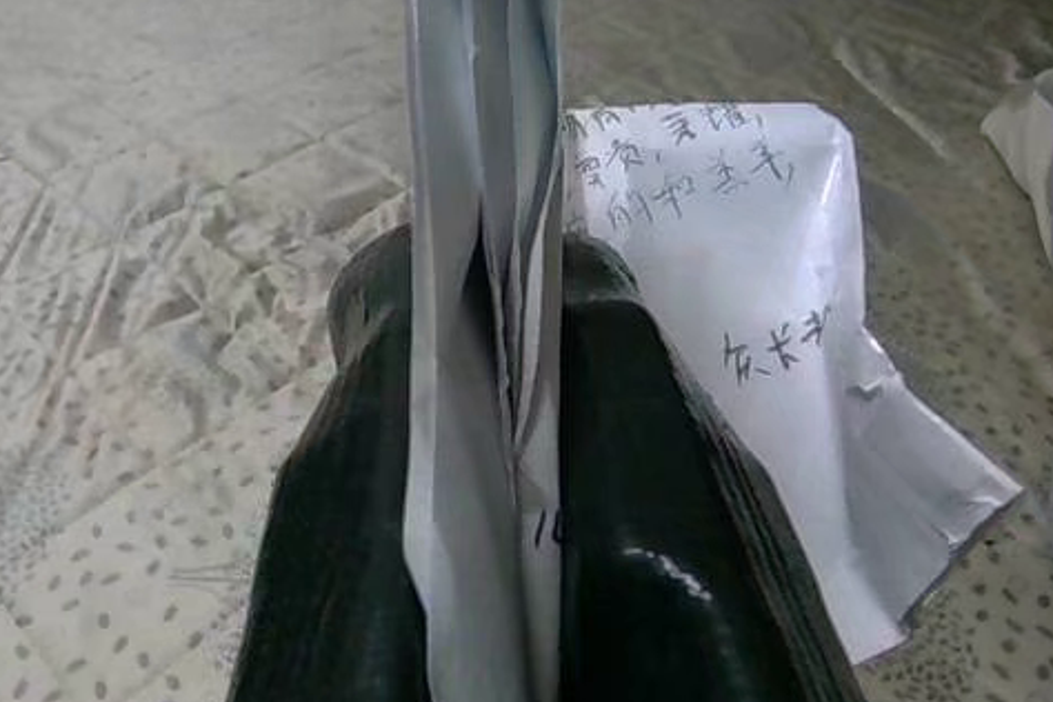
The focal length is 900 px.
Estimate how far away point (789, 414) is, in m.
0.12
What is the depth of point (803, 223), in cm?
12.3
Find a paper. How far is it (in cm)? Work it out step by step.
Pixel: (729, 203)
Edges: (661, 105), (952, 554)
Apparent size = sqrt((952 - 661)^2 + (554 - 105)^2) = 535 px
Actual size: about 6.7 cm
Depth = focal length * actual size / apparent size = 900 * 6.7 / 535 = 11.3 cm
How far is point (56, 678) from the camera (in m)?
0.41
